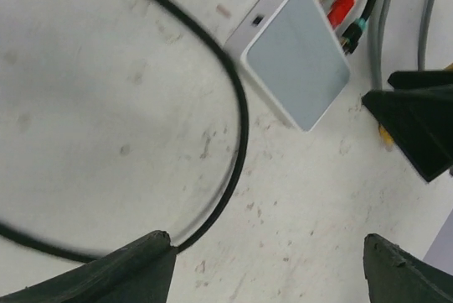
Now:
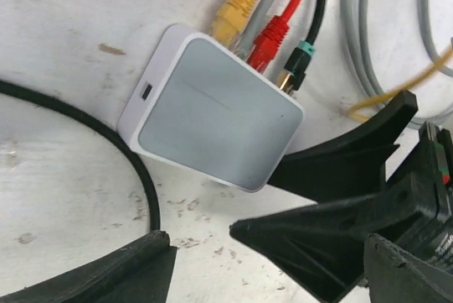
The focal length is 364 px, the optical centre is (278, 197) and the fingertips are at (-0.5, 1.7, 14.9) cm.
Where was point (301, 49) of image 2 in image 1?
[356, 24]
